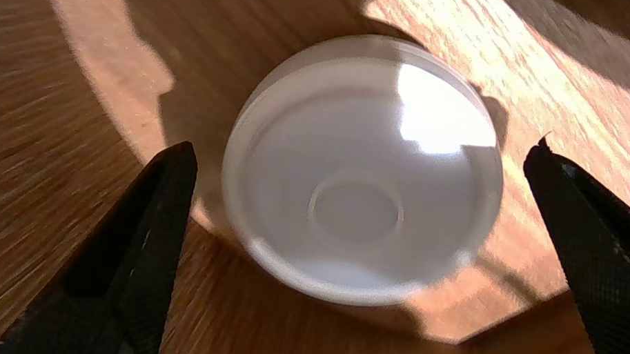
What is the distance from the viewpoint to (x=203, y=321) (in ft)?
0.608

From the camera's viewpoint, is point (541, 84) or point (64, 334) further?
point (541, 84)

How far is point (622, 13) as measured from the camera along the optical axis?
13.7cm

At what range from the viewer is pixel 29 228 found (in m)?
0.144

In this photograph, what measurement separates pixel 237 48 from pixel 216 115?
0.029 m

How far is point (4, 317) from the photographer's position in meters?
0.131

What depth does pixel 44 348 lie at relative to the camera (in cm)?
6.6

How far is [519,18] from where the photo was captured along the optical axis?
143mm

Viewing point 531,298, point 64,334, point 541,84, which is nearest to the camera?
point 64,334

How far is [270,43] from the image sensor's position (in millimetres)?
161

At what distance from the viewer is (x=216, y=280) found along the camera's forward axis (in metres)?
0.200

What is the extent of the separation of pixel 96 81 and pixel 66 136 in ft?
0.089

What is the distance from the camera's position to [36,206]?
14.8 cm

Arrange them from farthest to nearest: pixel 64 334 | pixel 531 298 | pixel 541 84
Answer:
pixel 531 298, pixel 541 84, pixel 64 334

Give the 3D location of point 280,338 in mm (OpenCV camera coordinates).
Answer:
(-16, 72, 201)

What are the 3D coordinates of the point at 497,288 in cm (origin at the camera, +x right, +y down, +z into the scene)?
(8.3, 5.1, 20.3)

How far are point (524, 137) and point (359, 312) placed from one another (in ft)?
0.373

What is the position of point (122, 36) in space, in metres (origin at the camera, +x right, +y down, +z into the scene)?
(-0.073, -0.053, 0.167)

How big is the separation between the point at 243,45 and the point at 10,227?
0.097 meters

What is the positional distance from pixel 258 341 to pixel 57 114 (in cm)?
12.2

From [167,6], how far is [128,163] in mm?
67

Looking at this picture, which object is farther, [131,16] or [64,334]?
[131,16]

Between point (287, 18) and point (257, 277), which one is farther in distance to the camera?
point (257, 277)
